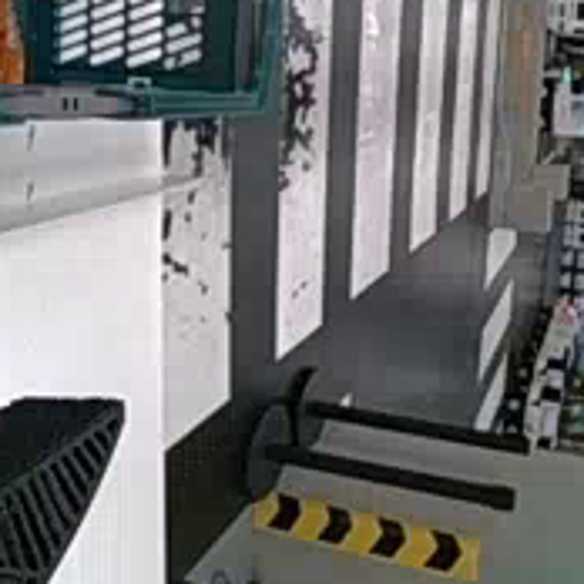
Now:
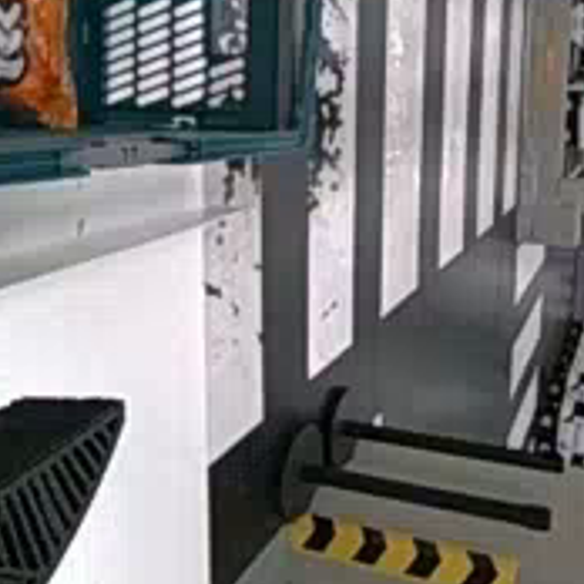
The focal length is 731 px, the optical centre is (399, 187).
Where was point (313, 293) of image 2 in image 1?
[283, 274]
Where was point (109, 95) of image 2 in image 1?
[60, 54]
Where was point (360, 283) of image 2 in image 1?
[331, 266]
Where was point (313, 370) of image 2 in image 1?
[282, 350]
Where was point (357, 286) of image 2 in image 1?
[327, 269]
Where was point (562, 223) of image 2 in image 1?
[534, 209]
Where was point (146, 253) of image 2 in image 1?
[100, 221]
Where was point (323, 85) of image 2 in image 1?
[296, 63]
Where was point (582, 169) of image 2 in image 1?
[555, 156]
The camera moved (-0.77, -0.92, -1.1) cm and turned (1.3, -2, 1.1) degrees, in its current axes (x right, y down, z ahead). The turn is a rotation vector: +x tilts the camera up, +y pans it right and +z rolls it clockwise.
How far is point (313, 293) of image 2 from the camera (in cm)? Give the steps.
Match in image 1: (283, 274)
Lens distortion: small
Corrected for the turn = (283, 274) rotated by (-1.3, 2, -1.1) degrees = (311, 292)
Shift in x = 311 - 313 = -2 px, too small to triangulate
Depth by eye ≈ 262.7 cm
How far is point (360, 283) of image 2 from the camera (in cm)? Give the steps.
Match in image 1: (331, 266)
Lens distortion: small
Corrected for the turn = (331, 266) rotated by (-1.3, 2, -1.1) degrees = (358, 284)
Shift in x = 358 - 360 = -2 px, too small to triangulate
Depth by eye ≈ 304.8 cm
